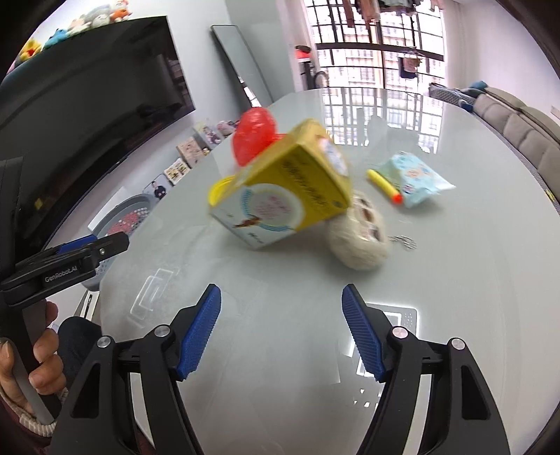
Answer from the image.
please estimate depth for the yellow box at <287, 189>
Close to 6.3 inches.
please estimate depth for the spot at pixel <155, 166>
Close to 42.9 inches.
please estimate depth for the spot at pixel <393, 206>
Close to 9.1 inches.
